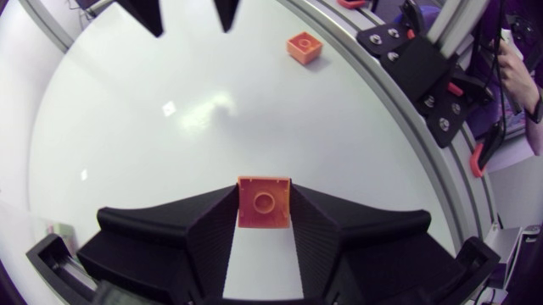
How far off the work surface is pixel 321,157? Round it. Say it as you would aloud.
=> Zero inches
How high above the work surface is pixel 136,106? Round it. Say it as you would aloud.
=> Zero inches
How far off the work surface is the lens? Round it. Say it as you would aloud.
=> Seven inches
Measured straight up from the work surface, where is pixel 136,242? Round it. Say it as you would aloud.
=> Six inches
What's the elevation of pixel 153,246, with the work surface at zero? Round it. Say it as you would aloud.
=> Six inches
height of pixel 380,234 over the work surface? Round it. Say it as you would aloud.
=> Five inches
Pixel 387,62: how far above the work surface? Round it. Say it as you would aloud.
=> Two inches
